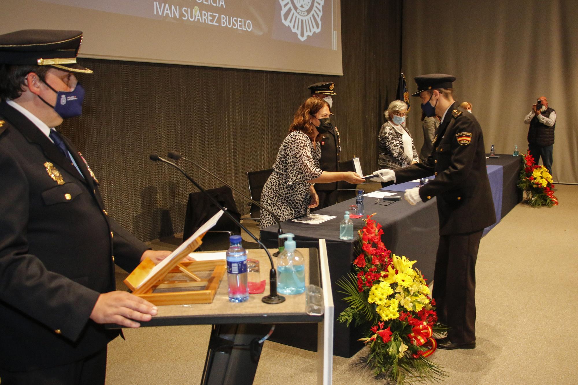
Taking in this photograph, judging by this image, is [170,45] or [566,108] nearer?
[170,45]

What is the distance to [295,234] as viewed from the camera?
2656 millimetres

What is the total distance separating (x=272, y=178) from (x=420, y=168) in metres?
1.02

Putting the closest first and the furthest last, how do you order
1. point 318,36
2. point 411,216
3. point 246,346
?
point 246,346 < point 411,216 < point 318,36

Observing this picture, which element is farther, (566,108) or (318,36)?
(566,108)

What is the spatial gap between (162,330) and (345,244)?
4.64 feet

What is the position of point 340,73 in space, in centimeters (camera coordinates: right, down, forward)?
(83, -190, 756)

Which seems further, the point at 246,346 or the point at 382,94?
the point at 382,94

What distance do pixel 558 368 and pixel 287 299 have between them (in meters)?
2.10

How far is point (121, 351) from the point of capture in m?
2.85

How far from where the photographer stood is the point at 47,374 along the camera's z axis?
124 cm

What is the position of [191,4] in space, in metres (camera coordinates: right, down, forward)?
(-1.00, -1.92, 4.84)

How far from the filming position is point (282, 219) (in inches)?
123

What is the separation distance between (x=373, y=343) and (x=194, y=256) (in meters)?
1.29

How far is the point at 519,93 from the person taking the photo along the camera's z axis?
9.71 meters

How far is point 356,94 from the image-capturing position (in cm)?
886

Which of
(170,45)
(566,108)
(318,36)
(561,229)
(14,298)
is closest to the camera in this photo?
(14,298)

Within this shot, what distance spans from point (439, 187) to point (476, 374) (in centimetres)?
102

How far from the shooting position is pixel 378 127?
10016mm

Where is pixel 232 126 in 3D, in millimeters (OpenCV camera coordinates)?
(-706, -835, 5949)

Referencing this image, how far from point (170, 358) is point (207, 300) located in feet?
5.51

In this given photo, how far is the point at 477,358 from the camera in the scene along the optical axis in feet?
8.88

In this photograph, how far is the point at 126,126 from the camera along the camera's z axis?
467 cm
